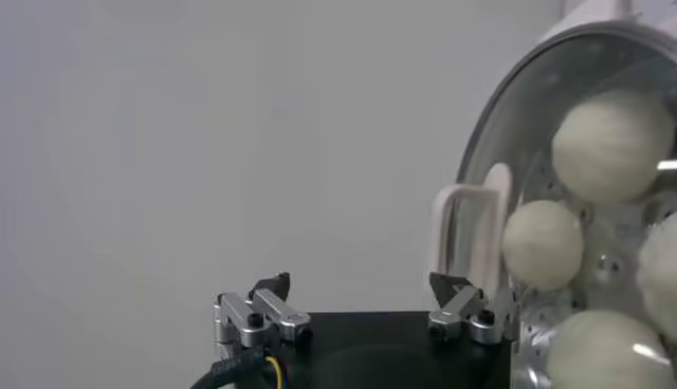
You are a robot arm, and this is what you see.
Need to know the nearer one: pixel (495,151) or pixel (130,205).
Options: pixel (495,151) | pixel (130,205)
pixel (495,151)
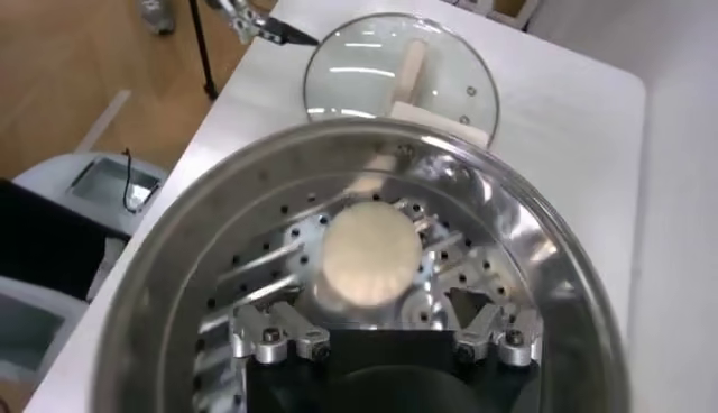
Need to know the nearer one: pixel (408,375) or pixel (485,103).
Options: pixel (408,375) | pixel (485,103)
pixel (408,375)
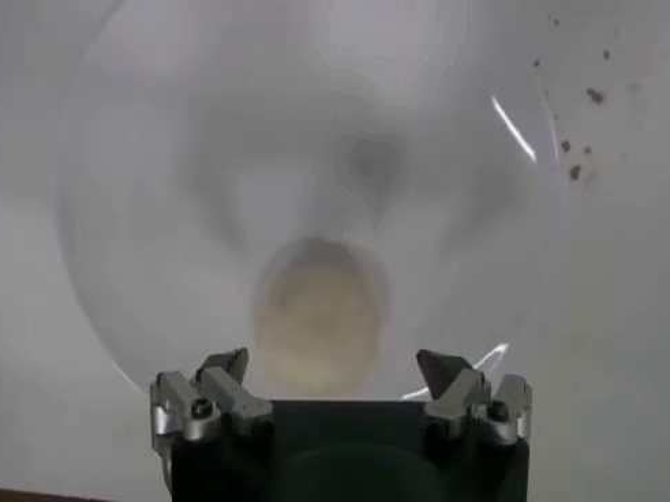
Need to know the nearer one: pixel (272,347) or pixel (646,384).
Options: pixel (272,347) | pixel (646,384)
pixel (272,347)
